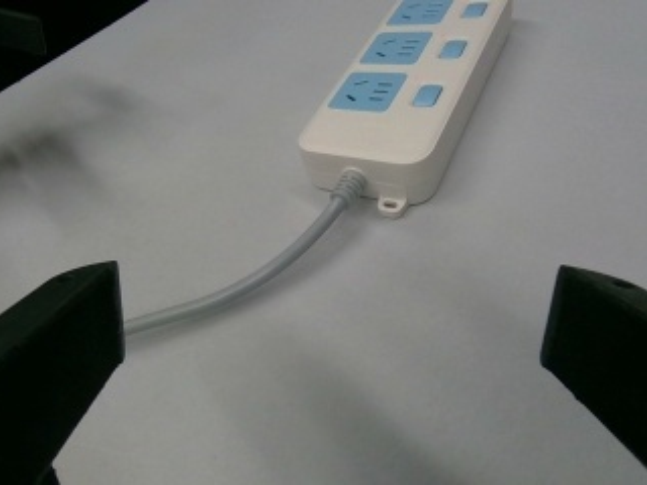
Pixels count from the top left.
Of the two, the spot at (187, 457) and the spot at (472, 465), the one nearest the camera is the spot at (472, 465).
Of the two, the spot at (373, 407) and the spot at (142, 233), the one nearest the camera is the spot at (373, 407).
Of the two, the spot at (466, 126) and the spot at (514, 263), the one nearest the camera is the spot at (514, 263).
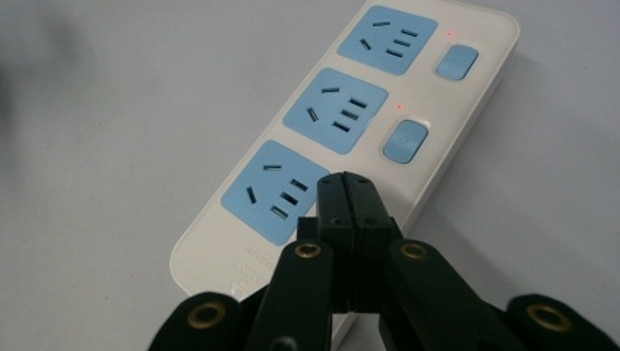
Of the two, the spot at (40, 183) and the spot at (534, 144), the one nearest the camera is the spot at (534, 144).
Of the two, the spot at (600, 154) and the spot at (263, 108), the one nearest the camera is the spot at (600, 154).
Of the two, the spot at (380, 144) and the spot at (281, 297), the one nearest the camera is the spot at (281, 297).
